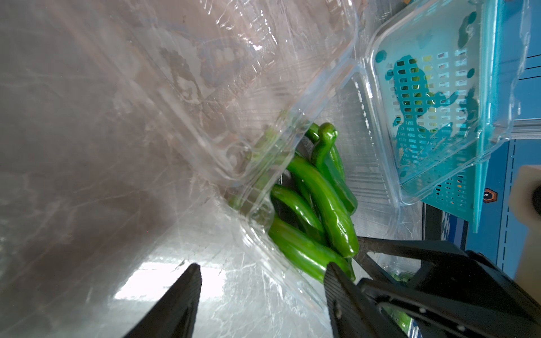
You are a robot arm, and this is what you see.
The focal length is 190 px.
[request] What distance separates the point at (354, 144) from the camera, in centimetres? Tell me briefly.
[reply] Measured from the camera, the point at (354, 144) is 24.5 cm away.
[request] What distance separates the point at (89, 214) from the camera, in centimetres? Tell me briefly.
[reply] Measured from the camera, the point at (89, 214) is 9.0 cm away.
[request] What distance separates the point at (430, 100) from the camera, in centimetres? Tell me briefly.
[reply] Measured from the camera, the point at (430, 100) is 23.4 cm away.
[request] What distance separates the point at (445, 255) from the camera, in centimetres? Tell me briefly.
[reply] Measured from the camera, the point at (445, 255) is 14.6 cm away.
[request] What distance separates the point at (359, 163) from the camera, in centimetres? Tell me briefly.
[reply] Measured from the camera, the point at (359, 163) is 25.6 cm away.
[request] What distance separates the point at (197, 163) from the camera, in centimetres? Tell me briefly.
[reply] Measured from the camera, the point at (197, 163) is 12.0 cm away.
